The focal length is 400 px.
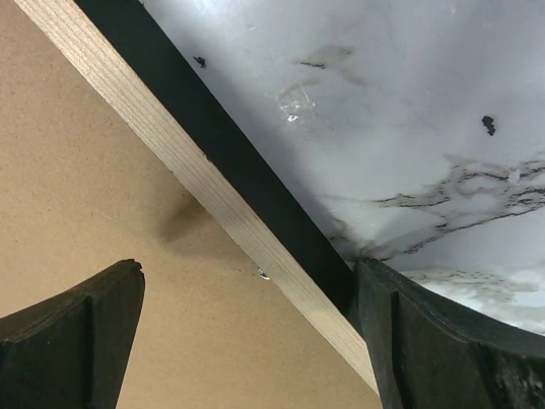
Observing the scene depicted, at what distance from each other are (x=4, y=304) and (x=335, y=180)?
28.4 centimetres

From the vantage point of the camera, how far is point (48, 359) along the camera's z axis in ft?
0.264

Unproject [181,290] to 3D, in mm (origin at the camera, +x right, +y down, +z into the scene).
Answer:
(-45, 42, 194)

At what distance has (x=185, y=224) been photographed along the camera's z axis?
0.160 meters

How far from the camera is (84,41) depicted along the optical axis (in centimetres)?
10.1

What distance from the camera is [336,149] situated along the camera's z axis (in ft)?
0.394

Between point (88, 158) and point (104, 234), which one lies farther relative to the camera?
point (104, 234)

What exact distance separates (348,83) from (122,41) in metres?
0.059

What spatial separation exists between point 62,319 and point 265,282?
92 mm

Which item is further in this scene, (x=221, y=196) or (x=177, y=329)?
(x=177, y=329)

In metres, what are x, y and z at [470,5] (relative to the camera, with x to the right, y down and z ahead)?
(0.043, -0.043, 0.087)

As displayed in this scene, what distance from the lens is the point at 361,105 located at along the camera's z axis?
10.9cm

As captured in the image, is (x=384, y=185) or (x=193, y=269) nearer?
(x=384, y=185)

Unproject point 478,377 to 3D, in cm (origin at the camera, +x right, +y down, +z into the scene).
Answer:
(3.3, 2.8, 6.4)

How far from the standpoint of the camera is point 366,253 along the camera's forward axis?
0.475ft

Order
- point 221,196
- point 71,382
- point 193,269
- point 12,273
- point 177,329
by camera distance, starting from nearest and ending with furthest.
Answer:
point 71,382 < point 221,196 < point 193,269 < point 177,329 < point 12,273

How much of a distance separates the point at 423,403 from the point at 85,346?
8.1 cm

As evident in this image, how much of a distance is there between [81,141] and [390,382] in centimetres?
13.2

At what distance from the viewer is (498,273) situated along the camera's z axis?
0.134m

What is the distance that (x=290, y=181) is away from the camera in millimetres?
133

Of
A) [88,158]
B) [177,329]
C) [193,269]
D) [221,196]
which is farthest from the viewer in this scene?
[177,329]

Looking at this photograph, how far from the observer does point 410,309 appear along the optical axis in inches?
3.70

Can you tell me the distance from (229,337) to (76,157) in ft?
0.387
